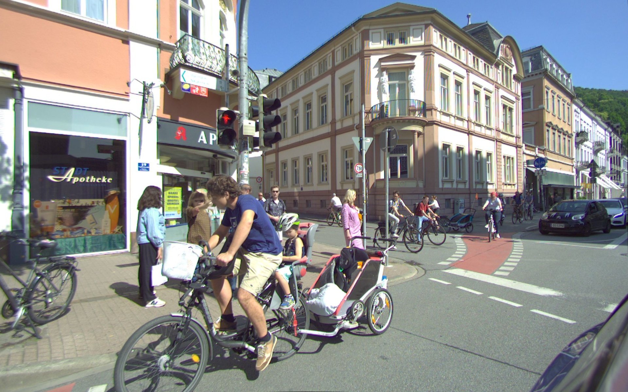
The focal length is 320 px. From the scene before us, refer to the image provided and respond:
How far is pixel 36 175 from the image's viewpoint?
8.04 meters

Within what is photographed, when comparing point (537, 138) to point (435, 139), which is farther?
point (537, 138)

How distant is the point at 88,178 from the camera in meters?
8.11

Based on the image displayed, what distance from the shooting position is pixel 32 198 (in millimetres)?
7997

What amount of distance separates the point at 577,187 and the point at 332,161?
1546 inches

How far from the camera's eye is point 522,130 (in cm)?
3002

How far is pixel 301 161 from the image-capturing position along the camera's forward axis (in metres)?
26.7

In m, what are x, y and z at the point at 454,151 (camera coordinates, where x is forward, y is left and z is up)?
(21.07, -9.39, 2.57)

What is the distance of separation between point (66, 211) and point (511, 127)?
1267 inches

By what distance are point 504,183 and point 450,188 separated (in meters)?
9.11

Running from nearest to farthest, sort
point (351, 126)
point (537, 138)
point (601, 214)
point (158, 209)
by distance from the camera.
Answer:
point (158, 209)
point (601, 214)
point (351, 126)
point (537, 138)

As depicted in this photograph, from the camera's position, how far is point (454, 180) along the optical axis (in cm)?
2085

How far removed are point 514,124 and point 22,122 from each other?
1294 inches

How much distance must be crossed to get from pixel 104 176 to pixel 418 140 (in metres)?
16.3

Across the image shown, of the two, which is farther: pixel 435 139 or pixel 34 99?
pixel 435 139

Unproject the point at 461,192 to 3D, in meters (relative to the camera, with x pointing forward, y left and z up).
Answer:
(21.39, -10.00, 0.00)

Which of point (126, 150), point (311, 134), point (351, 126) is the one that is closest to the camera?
point (126, 150)

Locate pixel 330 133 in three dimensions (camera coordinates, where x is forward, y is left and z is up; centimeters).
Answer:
(2278, -147, 400)

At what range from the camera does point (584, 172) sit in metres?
46.5

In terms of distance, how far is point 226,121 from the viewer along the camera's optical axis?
511cm

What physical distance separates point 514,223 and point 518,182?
13373 millimetres

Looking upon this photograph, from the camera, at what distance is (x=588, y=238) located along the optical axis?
38.7ft

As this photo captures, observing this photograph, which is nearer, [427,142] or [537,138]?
[427,142]
